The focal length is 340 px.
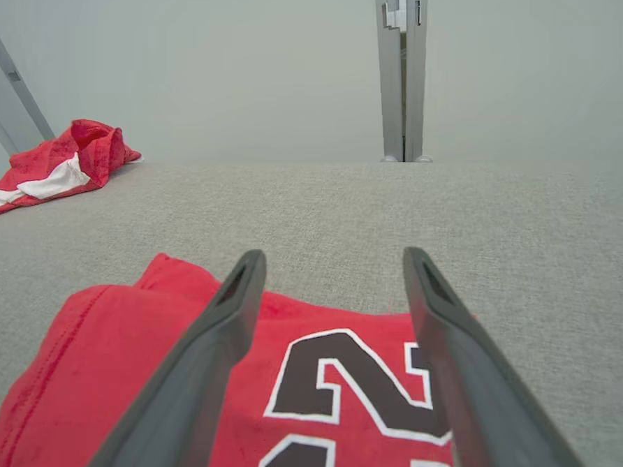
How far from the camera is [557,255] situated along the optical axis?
0.729 ft

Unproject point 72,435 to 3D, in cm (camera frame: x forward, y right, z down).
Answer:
(16.0, -11.1, 9.4)

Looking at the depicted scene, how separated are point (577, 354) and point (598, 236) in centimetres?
11.0

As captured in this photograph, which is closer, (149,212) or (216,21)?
(149,212)

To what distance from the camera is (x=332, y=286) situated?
23.2 cm

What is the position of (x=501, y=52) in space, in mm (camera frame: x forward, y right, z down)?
(522, 299, -286)

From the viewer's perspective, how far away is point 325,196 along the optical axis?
13.19 inches

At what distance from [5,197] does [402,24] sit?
647mm

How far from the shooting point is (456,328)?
7.5 cm

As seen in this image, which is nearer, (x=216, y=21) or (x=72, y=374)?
(x=72, y=374)

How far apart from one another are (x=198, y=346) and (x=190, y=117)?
2.728 ft

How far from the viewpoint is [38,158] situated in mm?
483

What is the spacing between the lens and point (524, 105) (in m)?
0.554

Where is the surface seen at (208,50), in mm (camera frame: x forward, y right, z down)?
(690, -207, -369)

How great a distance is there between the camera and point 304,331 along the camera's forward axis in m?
0.173

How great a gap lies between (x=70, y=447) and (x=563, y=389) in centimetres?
23.1

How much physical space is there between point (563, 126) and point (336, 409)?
635 millimetres

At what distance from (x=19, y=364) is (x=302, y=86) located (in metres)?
0.602

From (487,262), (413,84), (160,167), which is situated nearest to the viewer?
(487,262)

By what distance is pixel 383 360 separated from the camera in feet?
0.481

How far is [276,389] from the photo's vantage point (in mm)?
143

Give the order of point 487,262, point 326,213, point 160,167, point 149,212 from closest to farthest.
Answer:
1. point 487,262
2. point 326,213
3. point 149,212
4. point 160,167

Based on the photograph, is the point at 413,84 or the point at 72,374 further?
the point at 413,84
